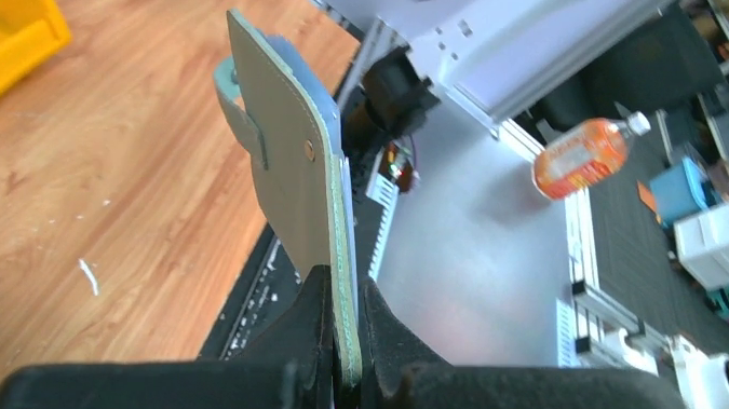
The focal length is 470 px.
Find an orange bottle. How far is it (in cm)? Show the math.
Location: (583, 158)
Edge pixels: (577, 126), (605, 177)
Span in pixels = √((605 - 577)² + (177 - 126)²) = 58 px
Actual span ≈ 10.2 cm
Distance from the camera = focal length · actual span / span in pixels = 470 · 10.2 / 58 = 82.7 cm
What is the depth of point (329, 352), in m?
0.087
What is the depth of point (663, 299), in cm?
293.7
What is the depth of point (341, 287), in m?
0.108
